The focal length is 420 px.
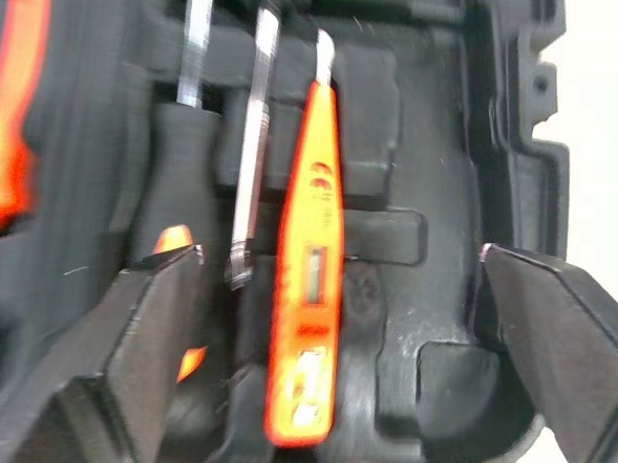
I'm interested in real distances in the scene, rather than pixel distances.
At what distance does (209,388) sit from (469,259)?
0.096 meters

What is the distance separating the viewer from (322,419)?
115mm

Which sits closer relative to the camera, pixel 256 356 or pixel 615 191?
pixel 256 356

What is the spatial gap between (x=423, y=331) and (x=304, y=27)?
11.2 cm

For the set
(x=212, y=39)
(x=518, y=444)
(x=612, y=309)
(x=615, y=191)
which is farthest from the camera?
(x=615, y=191)

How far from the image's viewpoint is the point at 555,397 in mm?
76

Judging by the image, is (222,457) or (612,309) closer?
(612,309)

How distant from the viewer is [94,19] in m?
0.129

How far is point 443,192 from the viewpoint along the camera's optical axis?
0.148 metres

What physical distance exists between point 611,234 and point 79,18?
0.667ft

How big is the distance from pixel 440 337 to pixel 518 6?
0.390 ft

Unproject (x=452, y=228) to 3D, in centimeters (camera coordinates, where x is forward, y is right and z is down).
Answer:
(14.6, 5.1, -0.1)

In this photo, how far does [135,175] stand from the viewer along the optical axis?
4.97 inches

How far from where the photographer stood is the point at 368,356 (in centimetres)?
12.4

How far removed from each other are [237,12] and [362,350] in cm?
11.9

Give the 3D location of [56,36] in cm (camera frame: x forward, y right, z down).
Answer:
(12.7, -7.8, -6.0)

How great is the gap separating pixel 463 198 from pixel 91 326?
0.408ft

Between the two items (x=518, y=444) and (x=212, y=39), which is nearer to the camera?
(x=518, y=444)

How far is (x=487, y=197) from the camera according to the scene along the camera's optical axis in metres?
0.144

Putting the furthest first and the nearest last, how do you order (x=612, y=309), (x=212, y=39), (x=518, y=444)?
1. (x=212, y=39)
2. (x=518, y=444)
3. (x=612, y=309)

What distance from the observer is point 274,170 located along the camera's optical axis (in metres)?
0.134

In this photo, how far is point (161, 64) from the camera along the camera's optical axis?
0.438 ft

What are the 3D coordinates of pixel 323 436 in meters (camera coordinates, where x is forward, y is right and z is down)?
(0.117, 0.004, 0.059)
